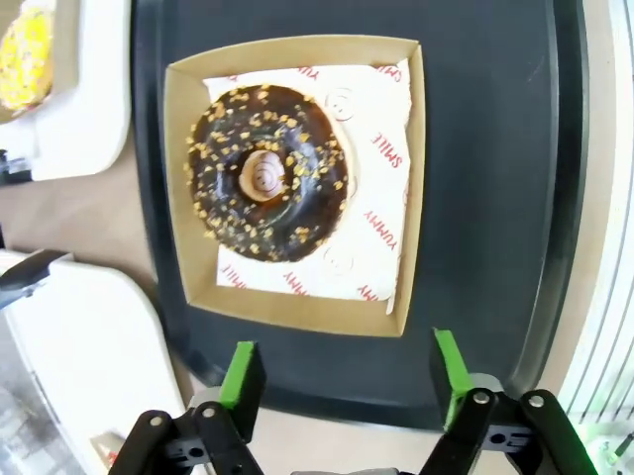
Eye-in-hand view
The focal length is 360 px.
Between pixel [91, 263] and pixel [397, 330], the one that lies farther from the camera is pixel [91, 263].
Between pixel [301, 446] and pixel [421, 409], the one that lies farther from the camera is pixel [301, 446].
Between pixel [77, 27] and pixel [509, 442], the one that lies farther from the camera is pixel [77, 27].
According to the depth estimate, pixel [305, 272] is 22 cm from the camera.
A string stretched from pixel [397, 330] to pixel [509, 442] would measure 12 cm.
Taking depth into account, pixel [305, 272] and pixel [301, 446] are 17 cm apart.
